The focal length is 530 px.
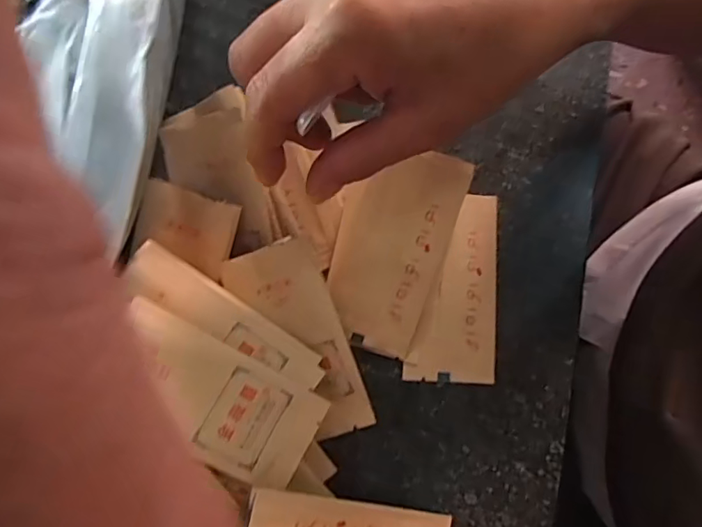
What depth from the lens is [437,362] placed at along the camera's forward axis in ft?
0.979

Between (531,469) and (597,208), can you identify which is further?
(597,208)

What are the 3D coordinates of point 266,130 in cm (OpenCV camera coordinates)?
(-3.2, -5.0, 19.8)

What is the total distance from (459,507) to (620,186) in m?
0.283

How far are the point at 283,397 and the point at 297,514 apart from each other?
0.054 meters

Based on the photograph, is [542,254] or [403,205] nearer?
[403,205]

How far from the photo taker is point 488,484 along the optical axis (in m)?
0.284

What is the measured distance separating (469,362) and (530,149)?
0.141m

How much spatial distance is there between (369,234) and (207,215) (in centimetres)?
8.7

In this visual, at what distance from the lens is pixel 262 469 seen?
25.8 cm

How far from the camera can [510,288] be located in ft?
1.015

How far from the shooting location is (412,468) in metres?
0.287

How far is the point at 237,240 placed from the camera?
11.53 inches

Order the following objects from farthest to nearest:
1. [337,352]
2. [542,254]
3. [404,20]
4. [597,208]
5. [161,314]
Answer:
[597,208], [542,254], [337,352], [161,314], [404,20]

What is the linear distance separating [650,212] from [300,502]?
1.073 ft

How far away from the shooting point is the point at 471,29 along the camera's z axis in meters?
0.177

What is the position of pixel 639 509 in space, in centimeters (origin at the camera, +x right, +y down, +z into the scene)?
(15.1, 12.8, 27.1)

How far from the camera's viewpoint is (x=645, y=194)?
417 millimetres

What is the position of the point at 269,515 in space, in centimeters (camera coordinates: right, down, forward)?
(-3.7, 11.5, 24.2)

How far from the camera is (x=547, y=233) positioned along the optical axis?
0.319m

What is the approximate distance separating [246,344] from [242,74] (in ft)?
0.428

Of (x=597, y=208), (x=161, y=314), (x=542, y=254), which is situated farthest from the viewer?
(x=597, y=208)

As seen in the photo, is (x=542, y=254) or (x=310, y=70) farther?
(x=542, y=254)
